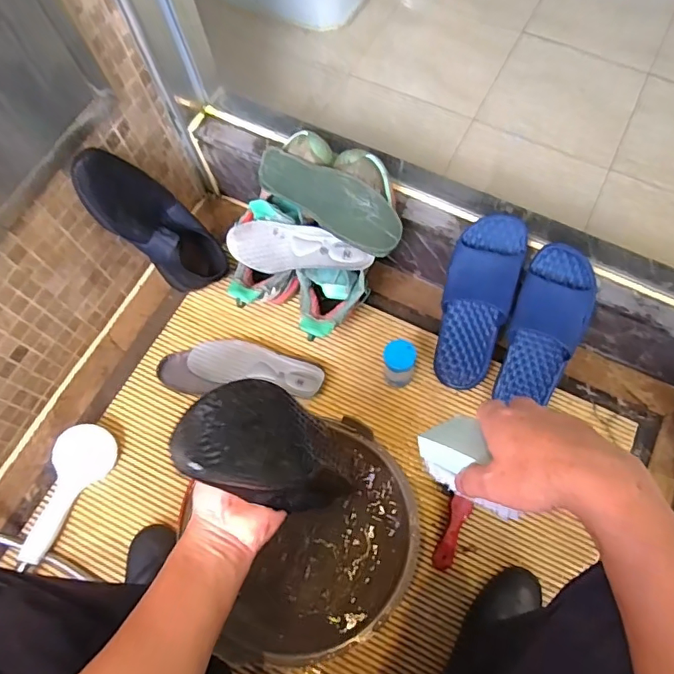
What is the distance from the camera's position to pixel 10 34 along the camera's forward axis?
25.45 inches

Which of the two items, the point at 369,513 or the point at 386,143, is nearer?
the point at 369,513

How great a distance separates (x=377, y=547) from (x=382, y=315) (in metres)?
0.414

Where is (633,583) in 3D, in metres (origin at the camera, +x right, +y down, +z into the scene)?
(0.168, 0.139, 0.267)

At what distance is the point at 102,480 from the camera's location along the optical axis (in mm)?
838

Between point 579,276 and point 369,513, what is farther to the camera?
point 579,276

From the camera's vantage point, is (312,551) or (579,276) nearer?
(312,551)

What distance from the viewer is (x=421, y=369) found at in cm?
86.3

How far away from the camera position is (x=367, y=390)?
85.5 cm

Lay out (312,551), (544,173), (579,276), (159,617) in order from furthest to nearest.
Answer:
(544,173) → (579,276) → (312,551) → (159,617)

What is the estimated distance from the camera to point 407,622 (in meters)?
0.703

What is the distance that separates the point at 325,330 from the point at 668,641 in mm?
606

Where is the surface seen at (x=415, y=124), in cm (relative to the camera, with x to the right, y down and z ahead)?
(16.9, -44.0, 110.7)

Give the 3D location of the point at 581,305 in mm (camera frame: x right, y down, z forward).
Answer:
(364, -46, 738)

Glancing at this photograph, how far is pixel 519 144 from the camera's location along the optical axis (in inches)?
42.63

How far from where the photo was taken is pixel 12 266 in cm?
76.4

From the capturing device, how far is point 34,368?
0.864m

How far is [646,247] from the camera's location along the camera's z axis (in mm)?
967

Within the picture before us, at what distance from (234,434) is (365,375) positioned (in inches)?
18.26

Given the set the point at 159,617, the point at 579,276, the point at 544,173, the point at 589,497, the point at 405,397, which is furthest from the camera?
the point at 544,173

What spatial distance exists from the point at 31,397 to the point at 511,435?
0.801m

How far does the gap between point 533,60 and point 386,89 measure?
358mm

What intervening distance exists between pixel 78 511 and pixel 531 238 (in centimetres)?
81.2
